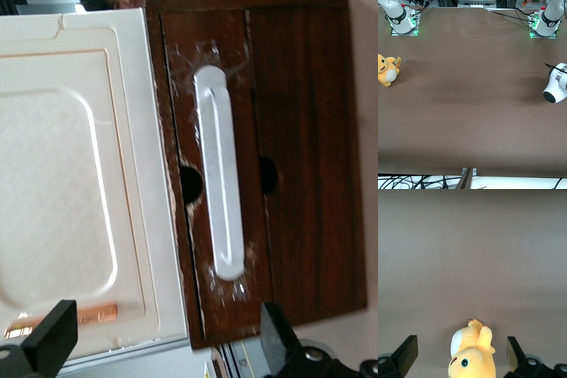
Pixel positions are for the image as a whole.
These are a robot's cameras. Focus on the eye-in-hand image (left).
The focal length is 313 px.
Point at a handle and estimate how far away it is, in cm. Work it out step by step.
Position in the image: (220, 177)
Endpoints: (208, 65), (233, 279)
Size in pixels = sqrt((233 - 208)^2 + (279 - 65)^2) = 215 px
Actual size ≈ 21.3 cm
Depth = focal length * actual size / size in pixels = 313 * 21.3 / 215 = 31.0 cm
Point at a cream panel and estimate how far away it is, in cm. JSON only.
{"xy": [35, 194], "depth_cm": 29.2}
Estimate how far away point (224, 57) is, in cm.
29.6
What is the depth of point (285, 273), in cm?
33.6
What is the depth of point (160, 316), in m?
0.325
